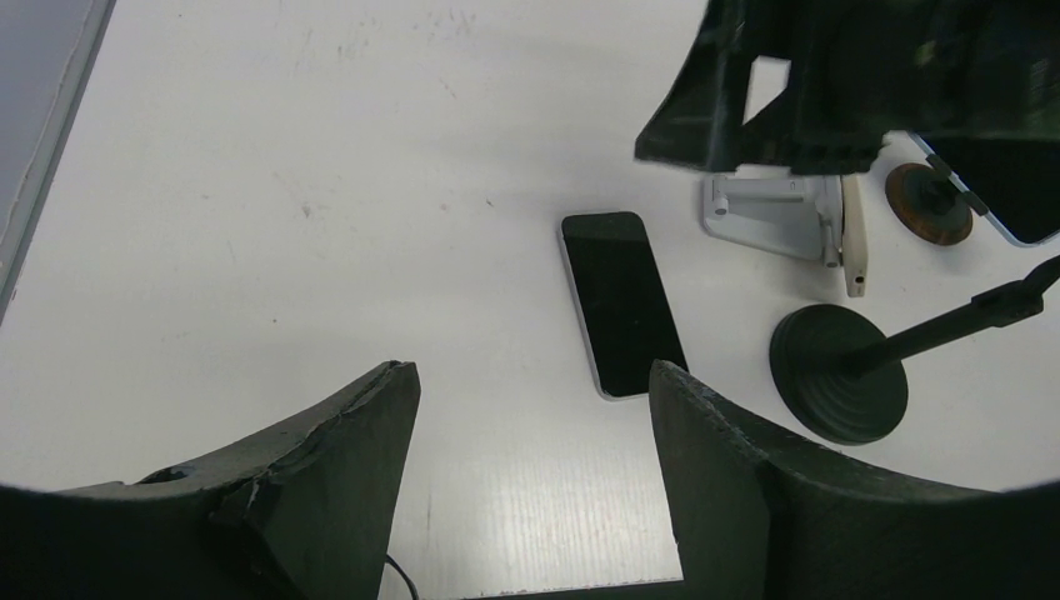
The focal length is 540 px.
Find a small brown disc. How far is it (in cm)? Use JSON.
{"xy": [928, 204], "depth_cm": 51.9}
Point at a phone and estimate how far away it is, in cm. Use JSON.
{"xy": [623, 300], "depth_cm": 40.4}
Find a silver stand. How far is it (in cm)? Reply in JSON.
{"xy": [781, 211], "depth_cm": 47.9}
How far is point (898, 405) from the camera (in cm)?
41.3
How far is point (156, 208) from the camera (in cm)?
36.5
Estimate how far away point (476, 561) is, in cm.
31.9
